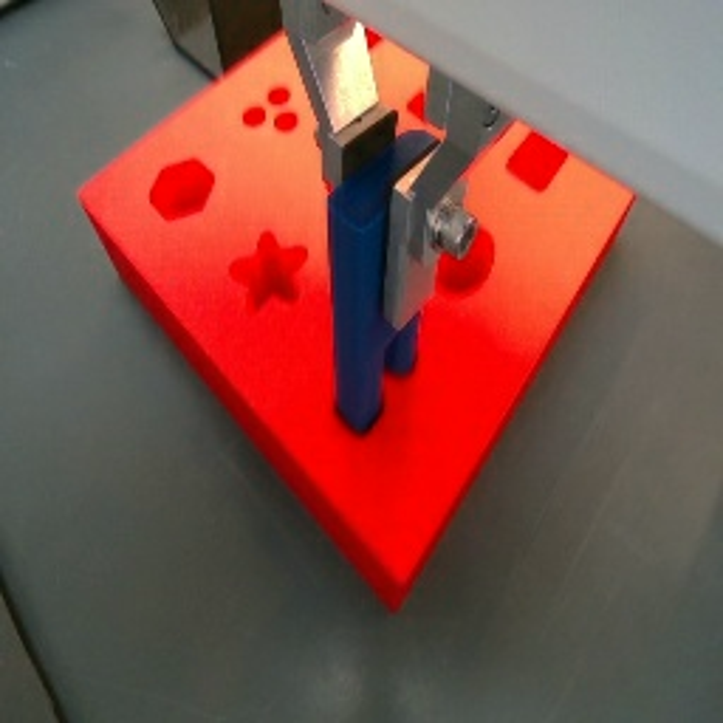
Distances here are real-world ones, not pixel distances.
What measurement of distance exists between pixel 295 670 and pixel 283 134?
0.688 feet

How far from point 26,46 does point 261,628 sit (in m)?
0.431

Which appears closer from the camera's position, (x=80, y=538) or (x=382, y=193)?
(x=382, y=193)

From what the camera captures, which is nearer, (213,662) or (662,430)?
(213,662)

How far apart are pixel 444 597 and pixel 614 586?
0.078 metres

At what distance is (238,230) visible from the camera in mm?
225

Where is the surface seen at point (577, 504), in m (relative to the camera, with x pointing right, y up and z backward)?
(0.111, -0.052, -0.216)

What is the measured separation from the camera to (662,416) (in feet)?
0.773

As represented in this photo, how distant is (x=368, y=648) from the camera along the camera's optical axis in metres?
0.191

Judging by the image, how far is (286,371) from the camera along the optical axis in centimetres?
19.1

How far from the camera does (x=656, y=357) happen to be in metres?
0.251

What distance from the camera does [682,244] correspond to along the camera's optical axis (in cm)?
28.7

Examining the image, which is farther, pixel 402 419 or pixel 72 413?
pixel 72 413

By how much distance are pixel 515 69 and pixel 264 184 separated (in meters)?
0.192

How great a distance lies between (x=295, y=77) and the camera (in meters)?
0.277

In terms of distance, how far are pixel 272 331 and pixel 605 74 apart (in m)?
0.159

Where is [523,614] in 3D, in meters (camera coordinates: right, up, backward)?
(0.076, -0.084, -0.196)

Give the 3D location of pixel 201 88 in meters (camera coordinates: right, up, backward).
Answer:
(-0.123, 0.169, -0.359)

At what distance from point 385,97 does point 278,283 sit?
0.122 metres

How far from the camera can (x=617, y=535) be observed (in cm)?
21.0

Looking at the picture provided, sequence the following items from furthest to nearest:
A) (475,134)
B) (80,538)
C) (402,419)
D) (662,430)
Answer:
(662,430)
(80,538)
(402,419)
(475,134)

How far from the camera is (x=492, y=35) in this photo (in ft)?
0.213

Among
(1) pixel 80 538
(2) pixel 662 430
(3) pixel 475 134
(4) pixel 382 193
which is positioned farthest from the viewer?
(2) pixel 662 430
